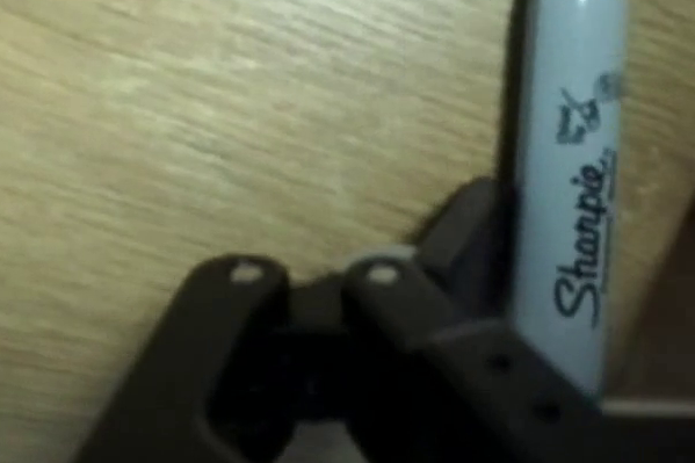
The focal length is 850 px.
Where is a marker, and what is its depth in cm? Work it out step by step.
Position in the image: (566, 153)
Opposite edges: (514, 157), (616, 163)
Size in the image = √((616 − 514)² + (163 − 157)²) = 102 px
Real size ≈ 1.9 cm
Depth = focal length × real size ÷ size in the image = 850 × 1.9 ÷ 102 = 15.8 cm
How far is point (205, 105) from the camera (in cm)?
16.2
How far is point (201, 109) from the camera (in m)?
0.162
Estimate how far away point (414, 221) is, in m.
0.173
